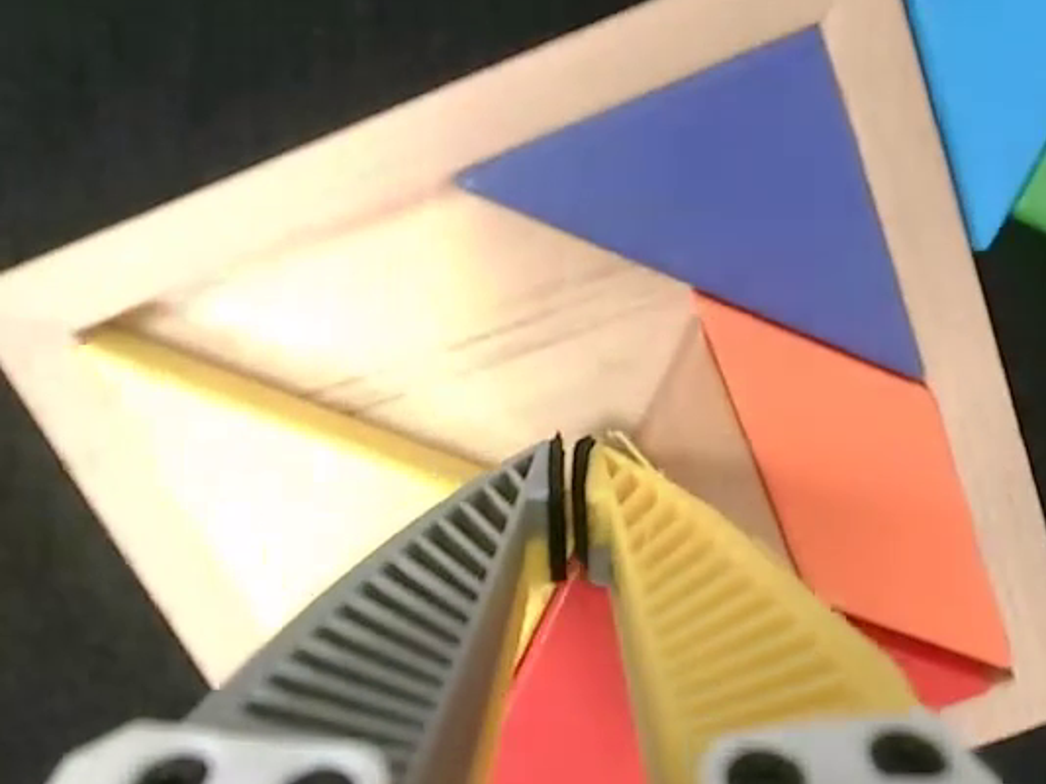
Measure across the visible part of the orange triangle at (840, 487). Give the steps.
True span: about 2.6 cm
Endpoints: (777, 513), (949, 444)
Span in the image = sqrt((949 - 777)^2 + (513 - 444)^2) = 185 px
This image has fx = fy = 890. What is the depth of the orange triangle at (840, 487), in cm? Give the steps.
Distance from the camera = focal length * true span / span in the image = 890 * 2.6 / 185 = 12.5 cm
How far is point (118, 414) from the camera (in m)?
0.12
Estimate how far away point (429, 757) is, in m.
0.08
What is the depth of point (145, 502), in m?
0.12
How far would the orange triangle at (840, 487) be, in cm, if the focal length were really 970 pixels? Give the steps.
Distance from the camera = focal length * true span / span in the image = 970 * 2.6 / 185 = 13.6 cm
